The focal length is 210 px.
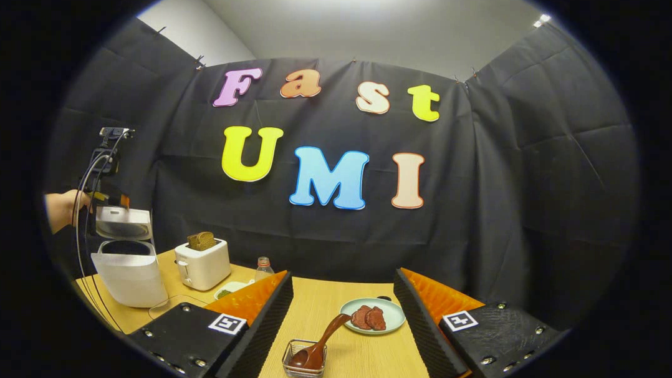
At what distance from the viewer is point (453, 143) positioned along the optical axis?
0.879 metres

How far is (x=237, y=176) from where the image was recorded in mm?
913

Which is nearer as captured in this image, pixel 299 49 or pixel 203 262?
pixel 203 262

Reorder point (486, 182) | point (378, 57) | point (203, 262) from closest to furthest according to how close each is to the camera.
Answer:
point (203, 262) → point (486, 182) → point (378, 57)

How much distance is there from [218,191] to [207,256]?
0.482 metres

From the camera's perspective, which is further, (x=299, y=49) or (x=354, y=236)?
(x=299, y=49)

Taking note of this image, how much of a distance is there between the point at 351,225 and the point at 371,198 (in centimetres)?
16.1

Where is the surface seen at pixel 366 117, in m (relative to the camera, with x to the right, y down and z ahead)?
(0.153, -0.405, 0.943)

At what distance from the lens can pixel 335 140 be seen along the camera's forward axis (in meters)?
0.931

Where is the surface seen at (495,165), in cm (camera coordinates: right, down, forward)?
(73.3, -12.2, 70.4)

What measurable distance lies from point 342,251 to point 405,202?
0.378m

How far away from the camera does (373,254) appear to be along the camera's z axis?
847 mm

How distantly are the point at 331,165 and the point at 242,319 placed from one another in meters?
0.868

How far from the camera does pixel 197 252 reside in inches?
19.69

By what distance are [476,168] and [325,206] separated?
0.774 metres

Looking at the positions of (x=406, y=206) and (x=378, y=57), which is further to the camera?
(x=378, y=57)

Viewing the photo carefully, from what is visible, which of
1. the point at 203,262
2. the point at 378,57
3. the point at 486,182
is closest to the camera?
the point at 203,262

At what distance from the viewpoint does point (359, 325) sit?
1.371 ft

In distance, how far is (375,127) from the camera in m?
0.932

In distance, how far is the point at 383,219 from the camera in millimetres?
867

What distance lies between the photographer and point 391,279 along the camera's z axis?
0.824 metres

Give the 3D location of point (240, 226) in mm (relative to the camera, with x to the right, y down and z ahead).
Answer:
(-466, 204, 888)

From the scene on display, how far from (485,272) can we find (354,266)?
1.931 feet
